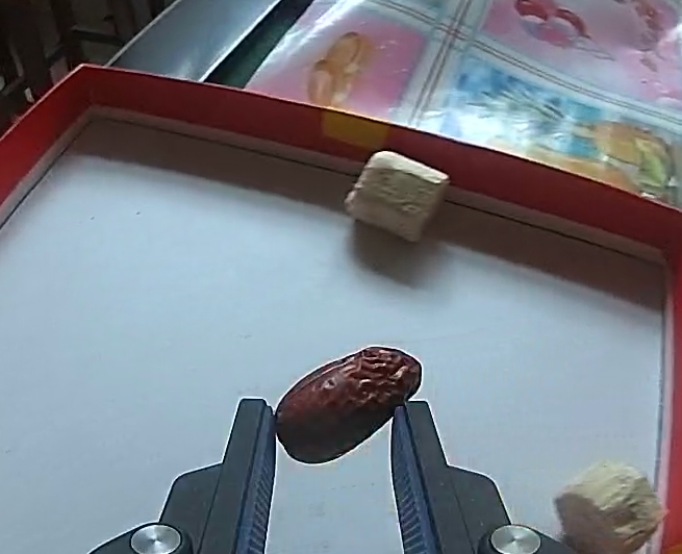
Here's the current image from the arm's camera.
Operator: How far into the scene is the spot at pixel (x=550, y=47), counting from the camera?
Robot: Its depth is about 32.6 cm.
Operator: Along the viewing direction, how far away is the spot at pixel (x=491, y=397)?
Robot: It's 19.3 cm away.
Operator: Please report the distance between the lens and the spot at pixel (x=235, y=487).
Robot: Estimated at 9.3 cm.
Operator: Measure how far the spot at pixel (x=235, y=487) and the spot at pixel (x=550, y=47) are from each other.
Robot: ~31.1 cm
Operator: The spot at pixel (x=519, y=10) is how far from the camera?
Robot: Looks like 33.1 cm.
